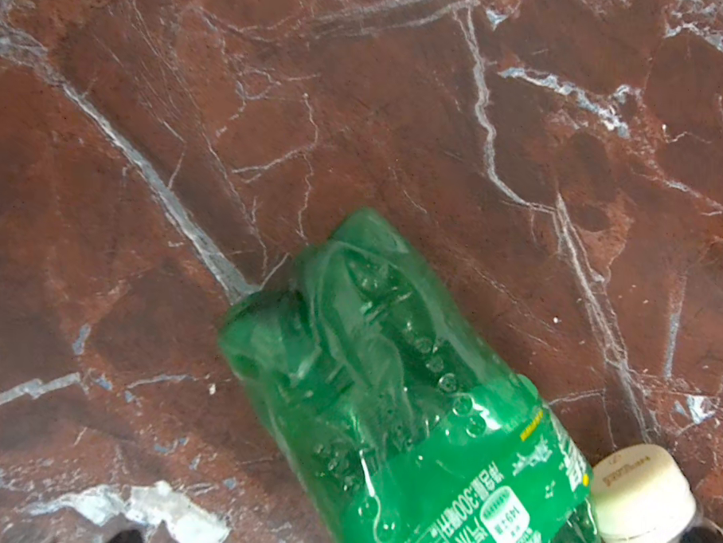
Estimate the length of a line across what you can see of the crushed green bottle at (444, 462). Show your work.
Real size ≈ 6.5 cm
Edges: (335, 540), (540, 395)
Size in pixels = √((540 − 335)² + (540 − 395)²) = 251 px
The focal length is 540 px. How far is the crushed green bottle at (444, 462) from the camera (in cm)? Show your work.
Distance = focal length × real size / size in pixels = 540 × 6.5 / 251 = 14.0 cm
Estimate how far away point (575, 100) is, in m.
0.20
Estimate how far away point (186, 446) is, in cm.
16.2
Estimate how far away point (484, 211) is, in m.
0.19
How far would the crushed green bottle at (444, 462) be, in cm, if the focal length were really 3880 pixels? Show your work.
Distance = focal length × real size / size in pixels = 3880 × 6.5 / 251 = 100.5 cm
